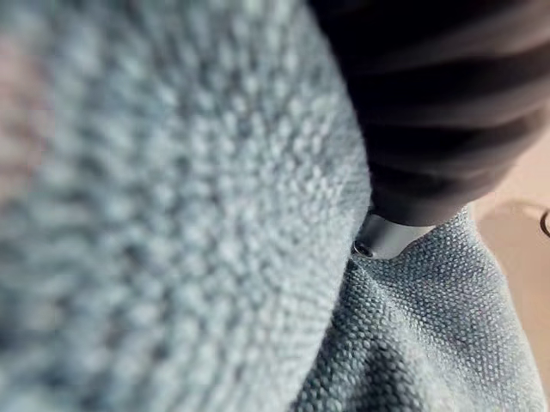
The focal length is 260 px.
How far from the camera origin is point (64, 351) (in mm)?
27

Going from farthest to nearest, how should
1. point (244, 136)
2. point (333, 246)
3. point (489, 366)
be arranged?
1. point (489, 366)
2. point (333, 246)
3. point (244, 136)

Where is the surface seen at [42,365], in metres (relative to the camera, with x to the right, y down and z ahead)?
(-0.025, 0.016, 0.027)

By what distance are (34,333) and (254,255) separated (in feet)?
0.085

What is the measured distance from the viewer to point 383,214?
76mm

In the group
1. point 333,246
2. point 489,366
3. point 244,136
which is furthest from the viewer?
point 489,366

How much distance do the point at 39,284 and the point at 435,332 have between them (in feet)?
0.297

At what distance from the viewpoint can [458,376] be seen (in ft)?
0.237

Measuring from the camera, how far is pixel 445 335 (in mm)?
79

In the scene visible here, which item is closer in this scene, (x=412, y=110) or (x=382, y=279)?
(x=412, y=110)

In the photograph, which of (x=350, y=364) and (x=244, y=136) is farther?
(x=350, y=364)

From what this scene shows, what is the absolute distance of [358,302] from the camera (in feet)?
0.227

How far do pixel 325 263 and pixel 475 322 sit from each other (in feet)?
0.213

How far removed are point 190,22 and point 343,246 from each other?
49 mm

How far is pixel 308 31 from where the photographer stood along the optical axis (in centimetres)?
3.8

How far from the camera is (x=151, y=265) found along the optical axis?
0.134 ft

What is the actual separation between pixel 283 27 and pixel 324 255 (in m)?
0.041

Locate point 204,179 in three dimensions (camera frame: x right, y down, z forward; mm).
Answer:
(-10, -4, 34)

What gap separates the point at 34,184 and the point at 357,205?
6.9 centimetres

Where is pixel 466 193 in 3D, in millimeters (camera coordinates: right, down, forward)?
(45, -5, 64)

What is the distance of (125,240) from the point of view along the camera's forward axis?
4.9cm

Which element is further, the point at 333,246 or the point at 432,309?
the point at 432,309

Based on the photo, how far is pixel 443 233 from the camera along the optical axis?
96 millimetres
